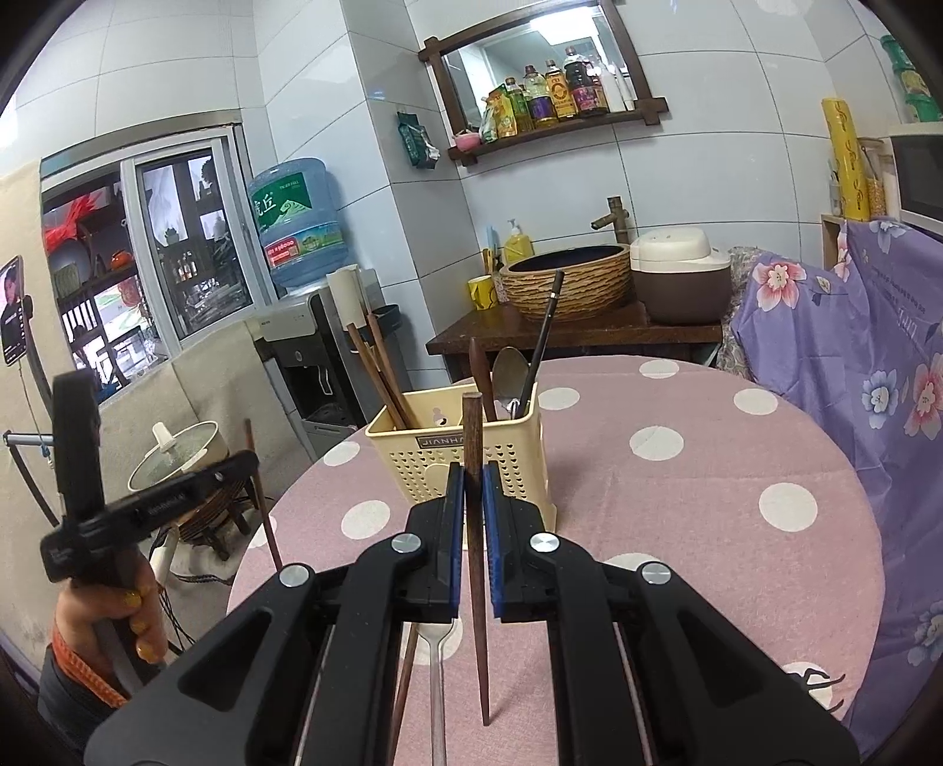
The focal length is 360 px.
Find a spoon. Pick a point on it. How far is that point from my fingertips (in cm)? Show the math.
Where the fingertips would meet: pixel (475, 480), depth ≈ 12.9 cm
Spoon: pixel (508, 373), depth ≈ 30.4 cm
Forward = object depth - fingertip depth = 30.4 - 12.9 = 17.5 cm
Right of the fingertips ≈ 3.0 cm
Down from the fingertips ≈ -4.2 cm
Straight-line distance = √(forward² + right² + down²) = √(17.5² + 3.0² + (-4.2)²) = 18.2 cm
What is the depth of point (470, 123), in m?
1.085
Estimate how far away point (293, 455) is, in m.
1.169
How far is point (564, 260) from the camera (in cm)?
108.5
